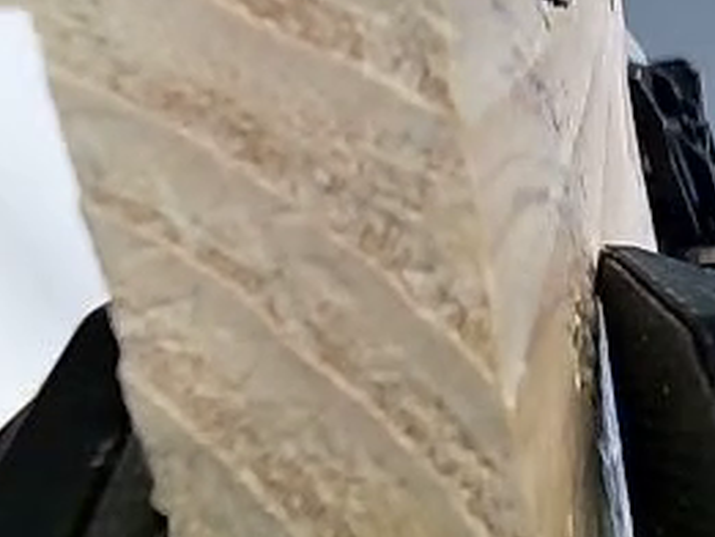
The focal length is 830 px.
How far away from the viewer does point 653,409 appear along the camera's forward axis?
0.239 feet

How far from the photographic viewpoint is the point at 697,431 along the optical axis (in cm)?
6.4

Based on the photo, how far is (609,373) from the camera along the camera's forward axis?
0.282ft

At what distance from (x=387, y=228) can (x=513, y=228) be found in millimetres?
11

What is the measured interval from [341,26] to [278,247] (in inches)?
0.62

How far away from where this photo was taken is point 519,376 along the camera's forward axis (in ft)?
0.191

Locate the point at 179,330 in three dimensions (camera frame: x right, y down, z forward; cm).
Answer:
(-1.2, 0.4, 6.1)

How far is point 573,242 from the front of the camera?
0.082 metres

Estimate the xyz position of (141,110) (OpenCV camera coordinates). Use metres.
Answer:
(-0.015, -0.011, 0.059)

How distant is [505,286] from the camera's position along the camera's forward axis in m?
0.057

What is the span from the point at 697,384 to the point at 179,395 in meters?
0.040

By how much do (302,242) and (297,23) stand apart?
15 mm

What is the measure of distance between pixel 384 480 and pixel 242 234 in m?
0.020

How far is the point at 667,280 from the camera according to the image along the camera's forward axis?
0.259ft

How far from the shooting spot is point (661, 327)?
0.237ft

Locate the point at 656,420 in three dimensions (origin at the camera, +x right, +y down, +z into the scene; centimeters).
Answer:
(2.6, 1.3, 7.2)

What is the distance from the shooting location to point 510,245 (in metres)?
0.060
